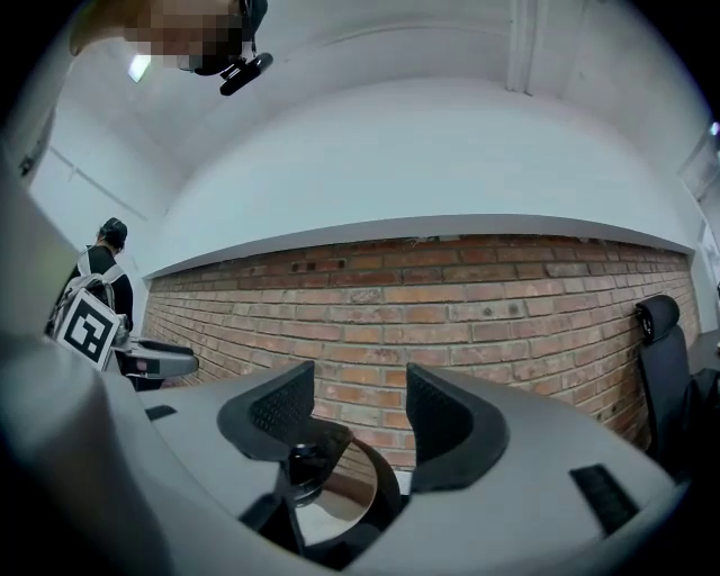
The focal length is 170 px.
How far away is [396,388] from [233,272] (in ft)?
2.84

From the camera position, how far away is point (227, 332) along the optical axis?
620mm

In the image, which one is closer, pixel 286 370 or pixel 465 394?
pixel 465 394

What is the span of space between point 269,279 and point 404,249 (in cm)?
53.4

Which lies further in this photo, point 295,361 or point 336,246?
point 336,246

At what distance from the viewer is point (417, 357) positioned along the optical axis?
1.368 feet

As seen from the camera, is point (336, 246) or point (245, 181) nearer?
point (336, 246)

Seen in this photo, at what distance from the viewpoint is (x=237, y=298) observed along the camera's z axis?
0.67 meters

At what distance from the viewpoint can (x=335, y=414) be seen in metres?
0.41

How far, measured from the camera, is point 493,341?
0.38 metres

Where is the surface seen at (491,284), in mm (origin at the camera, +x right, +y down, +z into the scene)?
(383, 7, 427)

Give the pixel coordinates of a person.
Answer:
(104,267)

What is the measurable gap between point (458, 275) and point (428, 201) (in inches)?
8.95

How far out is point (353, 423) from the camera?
38.9 centimetres

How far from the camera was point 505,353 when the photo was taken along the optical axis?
14.00 inches

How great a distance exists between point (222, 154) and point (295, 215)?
182.8 centimetres

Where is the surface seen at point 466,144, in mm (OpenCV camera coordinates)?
(388, -502, 462)

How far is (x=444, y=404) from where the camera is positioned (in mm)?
57
